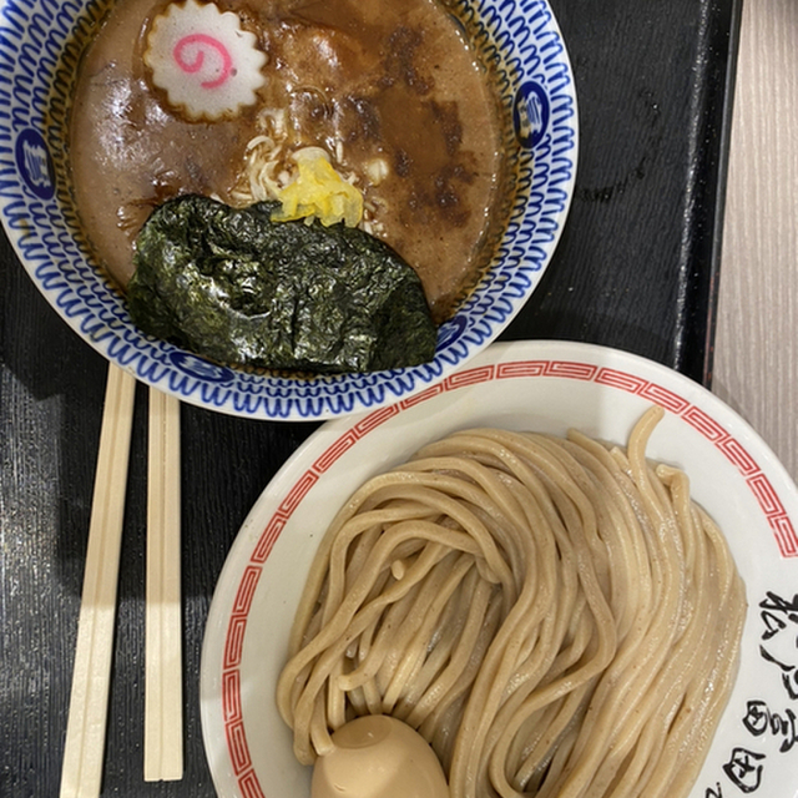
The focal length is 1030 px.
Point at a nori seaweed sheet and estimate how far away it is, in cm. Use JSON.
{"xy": [277, 292], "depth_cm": 33.1}
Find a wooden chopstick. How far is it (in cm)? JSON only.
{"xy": [163, 597], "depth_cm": 36.1}
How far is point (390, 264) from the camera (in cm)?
33.5
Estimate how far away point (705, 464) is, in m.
0.378
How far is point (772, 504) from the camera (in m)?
0.371
